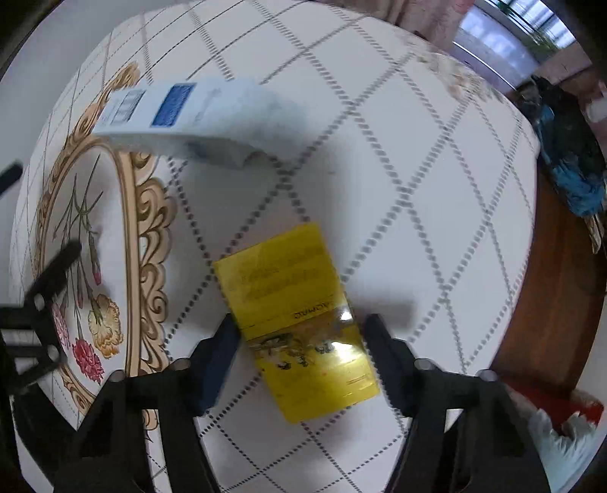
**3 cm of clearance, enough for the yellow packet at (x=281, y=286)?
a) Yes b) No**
b) No

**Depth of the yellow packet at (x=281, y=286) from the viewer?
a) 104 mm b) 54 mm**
a) 104 mm

